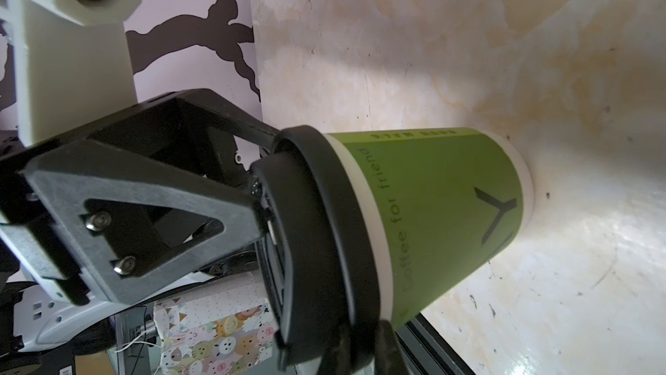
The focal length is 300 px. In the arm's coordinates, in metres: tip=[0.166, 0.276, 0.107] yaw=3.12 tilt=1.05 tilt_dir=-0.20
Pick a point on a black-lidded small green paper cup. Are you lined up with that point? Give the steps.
Black-lidded small green paper cup: at (441, 185)
Where the gripper would land if lowered vertically: (414, 308)
Error right in the image ≈ -0.010 m, after correcting for the viewing angle (in raw pixels, the point is right of the landing spot)
Error up in the image ≈ 0.036 m
Image right, in the arm's axes = (cos(yaw), sin(yaw)) = (cos(3.12), sin(3.12)) = (-1.000, 0.022)
Image up, in the arm's axes = (-sin(yaw), cos(yaw)) = (-0.022, -1.000)
Move = error right · image right + error up · image up = -0.010 · (-1.000, 0.022) + 0.036 · (-0.022, -1.000) = (0.009, -0.036) m
New position = tip + move = (0.166, 0.276) + (0.009, -0.036) = (0.175, 0.240) m
Distance to move = √(0.009² + (-0.036)²) = 0.037 m
Lined up (within 0.02 m)? 0.037 ≥ 0.02, so no
